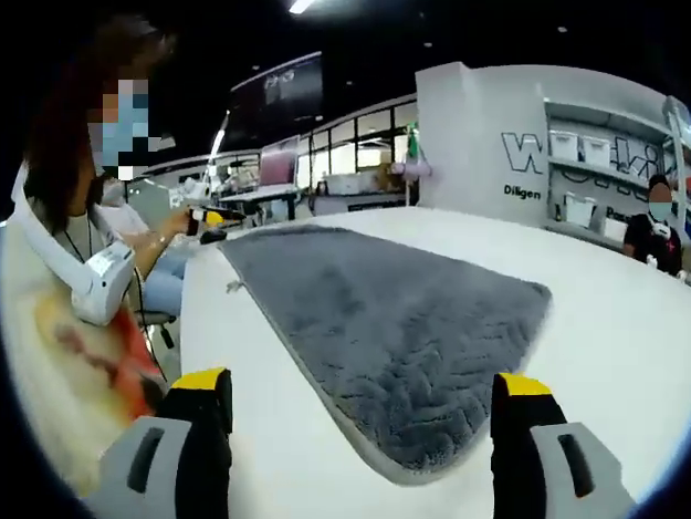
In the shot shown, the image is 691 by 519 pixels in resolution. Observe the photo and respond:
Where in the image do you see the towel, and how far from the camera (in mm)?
[388,313], 240 mm

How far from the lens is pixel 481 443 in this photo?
3.58 inches

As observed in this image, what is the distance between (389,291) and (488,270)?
0.190 metres

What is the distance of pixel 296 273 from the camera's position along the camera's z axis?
0.361m

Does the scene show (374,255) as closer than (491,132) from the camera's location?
Yes

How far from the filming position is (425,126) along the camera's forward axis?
2591mm

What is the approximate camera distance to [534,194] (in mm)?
1866

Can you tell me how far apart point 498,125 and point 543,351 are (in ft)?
9.486

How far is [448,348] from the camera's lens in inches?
6.92

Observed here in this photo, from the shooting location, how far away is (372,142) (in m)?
4.309

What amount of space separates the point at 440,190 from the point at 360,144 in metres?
2.554

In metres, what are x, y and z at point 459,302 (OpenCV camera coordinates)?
(0.131, 0.049, 0.245)

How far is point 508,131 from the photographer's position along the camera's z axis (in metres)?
1.885

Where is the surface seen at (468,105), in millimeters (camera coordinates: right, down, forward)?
(1449, -1891, 2102)

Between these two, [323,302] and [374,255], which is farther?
[374,255]

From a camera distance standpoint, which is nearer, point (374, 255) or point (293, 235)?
point (374, 255)

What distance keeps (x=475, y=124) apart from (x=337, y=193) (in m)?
1.905

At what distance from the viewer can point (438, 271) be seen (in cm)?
34.3

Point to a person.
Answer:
(73, 280)
